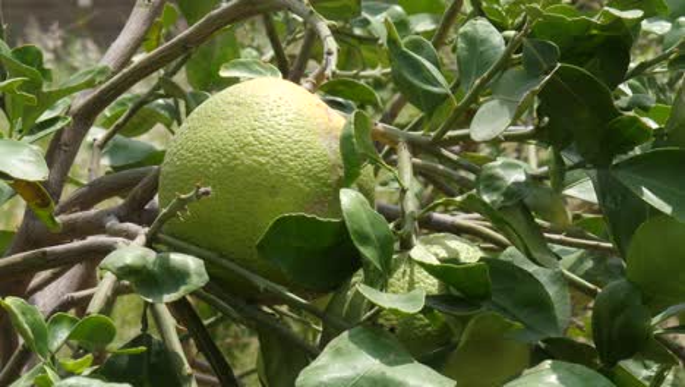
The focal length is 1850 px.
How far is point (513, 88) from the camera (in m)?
0.815
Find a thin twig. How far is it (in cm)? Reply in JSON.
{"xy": [252, 279], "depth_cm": 78.2}
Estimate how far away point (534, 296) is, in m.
0.762
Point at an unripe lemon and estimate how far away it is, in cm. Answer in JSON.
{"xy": [253, 169], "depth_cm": 81.0}
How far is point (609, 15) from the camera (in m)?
0.797
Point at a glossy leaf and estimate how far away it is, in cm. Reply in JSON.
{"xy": [157, 273], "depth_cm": 76.2}
